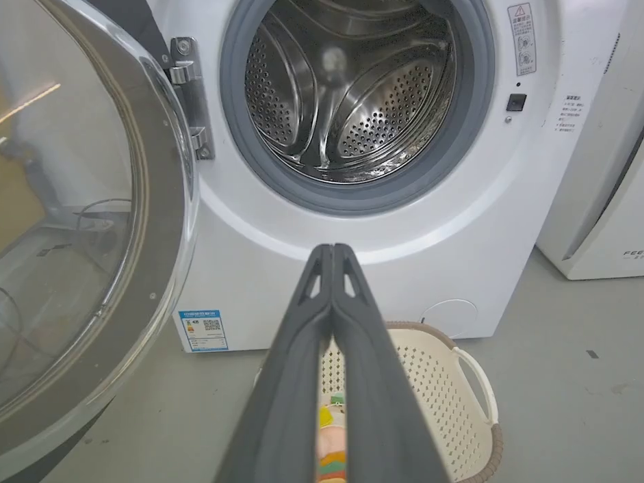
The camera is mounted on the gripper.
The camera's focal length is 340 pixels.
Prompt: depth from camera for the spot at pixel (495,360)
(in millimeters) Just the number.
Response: 650

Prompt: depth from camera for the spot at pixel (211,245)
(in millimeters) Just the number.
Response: 497

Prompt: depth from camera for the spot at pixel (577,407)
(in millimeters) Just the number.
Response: 564

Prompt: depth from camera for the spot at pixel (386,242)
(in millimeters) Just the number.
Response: 527

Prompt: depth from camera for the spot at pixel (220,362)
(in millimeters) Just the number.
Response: 659

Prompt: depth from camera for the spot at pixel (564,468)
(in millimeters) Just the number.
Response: 484

